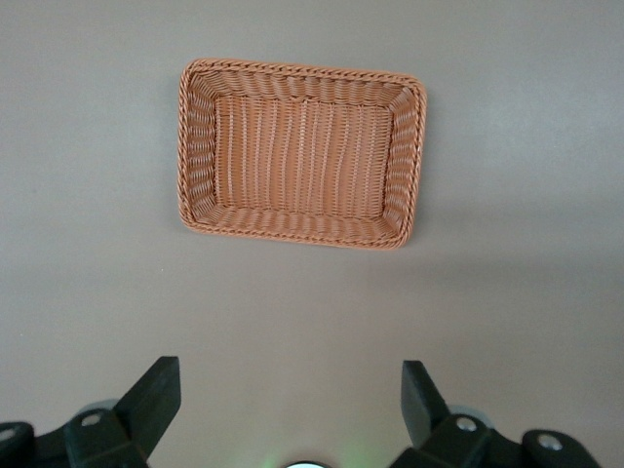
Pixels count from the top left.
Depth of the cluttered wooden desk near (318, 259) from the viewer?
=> No cluttered wooden desk in view
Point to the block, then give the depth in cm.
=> Not in the image
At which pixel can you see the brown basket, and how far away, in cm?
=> (196, 157), 56.8 cm
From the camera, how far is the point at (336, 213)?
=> 60.7 cm
